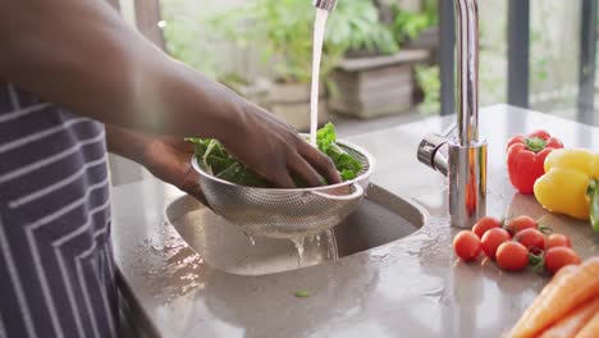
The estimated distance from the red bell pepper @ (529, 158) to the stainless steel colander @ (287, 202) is 0.4 m.
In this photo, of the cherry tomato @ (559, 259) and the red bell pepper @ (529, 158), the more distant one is the red bell pepper.
